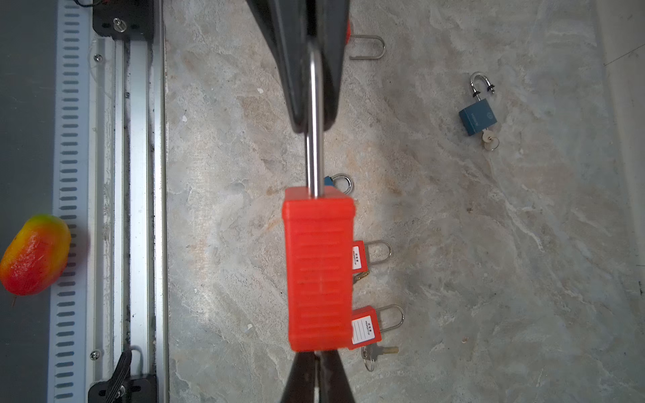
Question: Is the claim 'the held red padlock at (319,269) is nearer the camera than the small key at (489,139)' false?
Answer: No.

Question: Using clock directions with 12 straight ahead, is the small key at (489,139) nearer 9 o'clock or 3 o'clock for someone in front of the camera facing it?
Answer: 9 o'clock.

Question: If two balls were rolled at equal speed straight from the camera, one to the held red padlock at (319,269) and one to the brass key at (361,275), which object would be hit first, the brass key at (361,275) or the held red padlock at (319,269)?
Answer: The held red padlock.

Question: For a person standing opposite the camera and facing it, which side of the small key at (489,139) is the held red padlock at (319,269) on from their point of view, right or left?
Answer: Right.

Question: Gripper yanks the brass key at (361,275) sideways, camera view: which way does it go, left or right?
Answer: Left.

